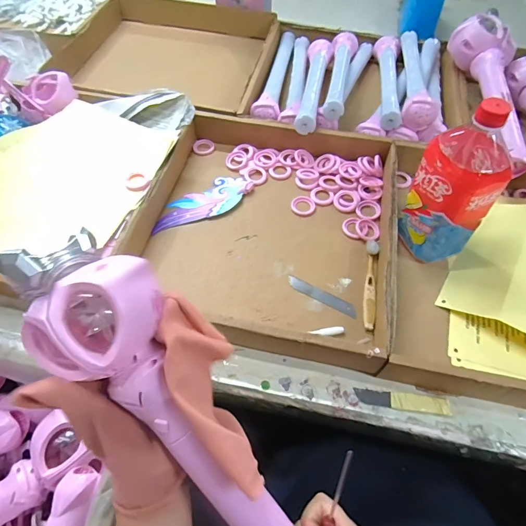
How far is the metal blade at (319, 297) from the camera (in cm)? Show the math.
Edges: (288, 279), (356, 313)
Actual span across the view ≈ 10.3 cm
Apparent span = √((356 - 288)² + (313 - 279)²) = 76 px
Focal length ≈ 380 px
Depth = focal length × actual span / apparent span = 380 × 10.3 / 76 = 51.5 cm
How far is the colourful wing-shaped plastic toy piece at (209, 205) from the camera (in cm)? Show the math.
Edges: (152, 233), (251, 182)
Actual span across the view ≈ 17.5 cm
Apparent span = √((251 - 152)² + (233 - 182)²) = 111 px
Depth = focal length × actual span / apparent span = 380 × 17.5 / 111 = 59.9 cm
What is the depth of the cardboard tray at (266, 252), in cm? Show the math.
Edges: (117, 244), (398, 244)
Actual span across the view ≈ 41.0 cm
Apparent span = 398 - 117 = 281 px
Depth = focal length × actual span / apparent span = 380 × 41.0 / 281 = 55.4 cm
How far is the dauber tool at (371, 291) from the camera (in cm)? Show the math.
Edges: (373, 240), (367, 331)
Actual span across the view ≈ 12.3 cm
Apparent span = √((373 - 367)² + (331 - 240)²) = 91 px
Depth = focal length × actual span / apparent span = 380 × 12.3 / 91 = 51.4 cm
